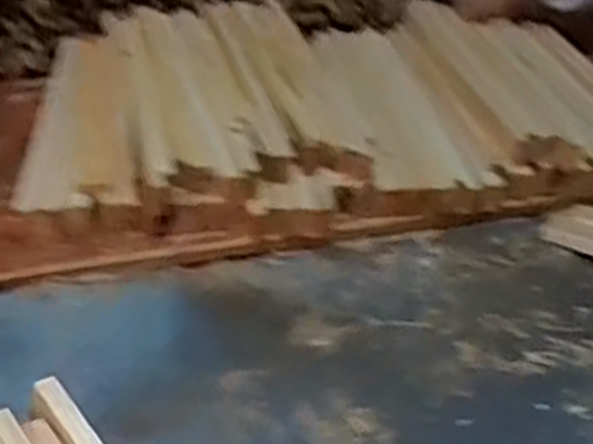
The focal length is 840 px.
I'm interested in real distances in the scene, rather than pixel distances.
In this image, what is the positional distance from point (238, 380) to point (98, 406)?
5.23 inches

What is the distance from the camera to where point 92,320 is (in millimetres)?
859

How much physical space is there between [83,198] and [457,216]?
46.4cm

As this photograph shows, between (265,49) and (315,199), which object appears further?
(265,49)

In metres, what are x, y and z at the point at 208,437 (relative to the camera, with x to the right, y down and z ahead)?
(-0.079, 0.194, 0.758)

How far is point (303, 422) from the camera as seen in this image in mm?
773

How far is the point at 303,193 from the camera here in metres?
0.985

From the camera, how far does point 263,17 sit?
1.377 metres

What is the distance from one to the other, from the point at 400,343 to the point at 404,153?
0.884ft

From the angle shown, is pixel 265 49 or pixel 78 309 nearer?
pixel 78 309

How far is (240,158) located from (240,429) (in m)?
0.336

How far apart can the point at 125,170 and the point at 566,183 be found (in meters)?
0.551

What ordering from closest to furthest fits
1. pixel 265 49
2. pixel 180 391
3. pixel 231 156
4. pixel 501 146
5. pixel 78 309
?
pixel 180 391, pixel 78 309, pixel 231 156, pixel 501 146, pixel 265 49

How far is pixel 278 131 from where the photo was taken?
1036 mm

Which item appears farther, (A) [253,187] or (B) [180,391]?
(A) [253,187]

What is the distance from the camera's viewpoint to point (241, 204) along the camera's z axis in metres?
0.964

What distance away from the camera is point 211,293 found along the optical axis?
90.5 cm

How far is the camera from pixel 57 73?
4.146 ft

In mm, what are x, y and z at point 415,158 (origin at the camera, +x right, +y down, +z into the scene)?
(149, -80, 1058)

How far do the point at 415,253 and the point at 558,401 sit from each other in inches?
10.31

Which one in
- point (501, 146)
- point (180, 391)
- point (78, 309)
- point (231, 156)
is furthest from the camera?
point (501, 146)

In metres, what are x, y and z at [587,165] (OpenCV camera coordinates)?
(0.375, -0.073, 1.085)

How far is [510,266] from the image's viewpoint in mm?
1001
